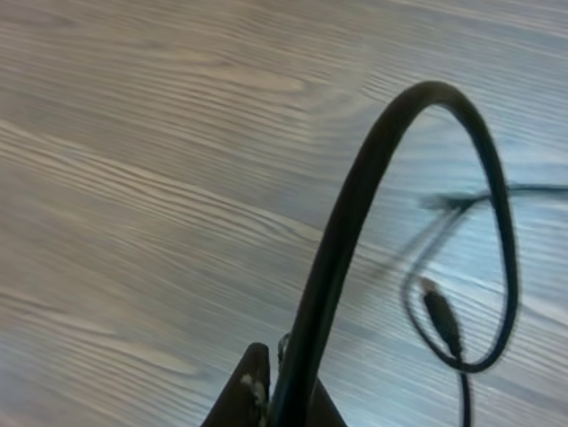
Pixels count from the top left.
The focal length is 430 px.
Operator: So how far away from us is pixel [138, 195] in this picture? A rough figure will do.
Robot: 41cm
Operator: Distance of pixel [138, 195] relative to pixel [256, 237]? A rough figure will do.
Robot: 12cm
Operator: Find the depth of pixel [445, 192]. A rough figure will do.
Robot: 36cm
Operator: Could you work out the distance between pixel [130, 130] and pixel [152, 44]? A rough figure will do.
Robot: 9cm
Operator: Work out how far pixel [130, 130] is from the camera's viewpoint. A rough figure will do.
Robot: 42cm
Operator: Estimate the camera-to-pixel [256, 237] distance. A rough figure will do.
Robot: 39cm
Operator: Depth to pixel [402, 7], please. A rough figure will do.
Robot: 38cm
